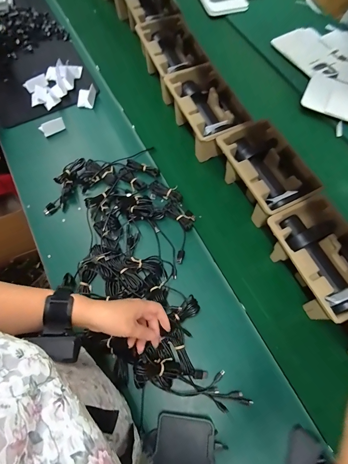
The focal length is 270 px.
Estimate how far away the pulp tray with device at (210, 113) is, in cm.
72.6
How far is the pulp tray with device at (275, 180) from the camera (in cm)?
64.3
